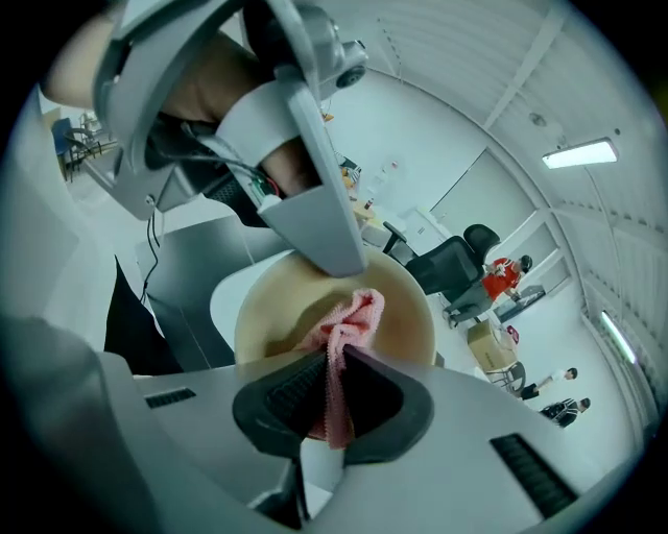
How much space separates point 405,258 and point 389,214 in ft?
8.96

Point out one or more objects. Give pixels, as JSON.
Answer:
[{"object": "pink cloth", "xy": [339, 359]}]

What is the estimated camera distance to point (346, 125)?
8.982 ft

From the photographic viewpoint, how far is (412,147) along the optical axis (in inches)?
95.06

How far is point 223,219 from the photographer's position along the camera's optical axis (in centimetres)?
39.7

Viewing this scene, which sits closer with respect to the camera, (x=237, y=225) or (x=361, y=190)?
(x=237, y=225)

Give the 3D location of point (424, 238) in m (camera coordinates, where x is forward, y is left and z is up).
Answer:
(2.714, -1.624, 0.560)

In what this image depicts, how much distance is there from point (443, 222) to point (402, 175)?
1.26 m

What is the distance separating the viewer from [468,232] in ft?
2.95

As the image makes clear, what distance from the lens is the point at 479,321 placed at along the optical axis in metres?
2.80

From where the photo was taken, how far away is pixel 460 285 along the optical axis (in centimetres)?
73.0

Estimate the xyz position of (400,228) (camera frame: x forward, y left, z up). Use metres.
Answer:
(2.387, -1.003, 0.629)

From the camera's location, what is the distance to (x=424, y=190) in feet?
8.82

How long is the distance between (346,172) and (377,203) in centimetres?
94.7

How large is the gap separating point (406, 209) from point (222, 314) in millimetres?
3460

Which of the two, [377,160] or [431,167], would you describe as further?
[377,160]

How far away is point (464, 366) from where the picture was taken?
1754 mm

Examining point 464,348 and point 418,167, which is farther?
point 418,167
